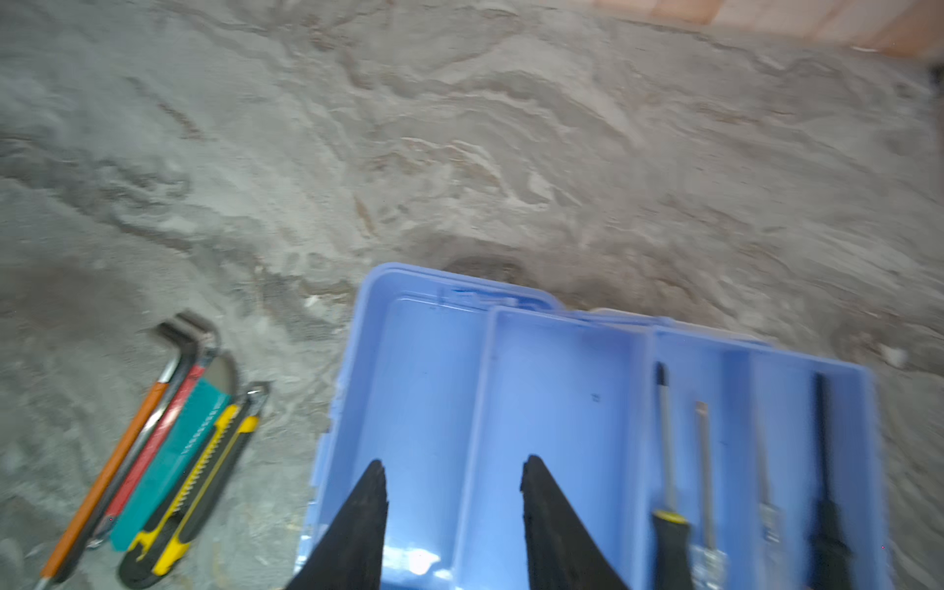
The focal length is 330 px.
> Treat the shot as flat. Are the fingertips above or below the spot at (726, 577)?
In the shot, the fingertips are above the spot at (726, 577).
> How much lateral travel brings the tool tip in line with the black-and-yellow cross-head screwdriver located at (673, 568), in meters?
Just about 0.114 meters to the right.
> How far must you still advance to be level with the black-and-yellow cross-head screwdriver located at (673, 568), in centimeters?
2.5 centimeters more.
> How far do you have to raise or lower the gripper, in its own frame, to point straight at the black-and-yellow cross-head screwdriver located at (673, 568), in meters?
You'd move 0.102 meters down.
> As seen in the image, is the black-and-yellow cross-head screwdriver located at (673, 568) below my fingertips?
Yes.
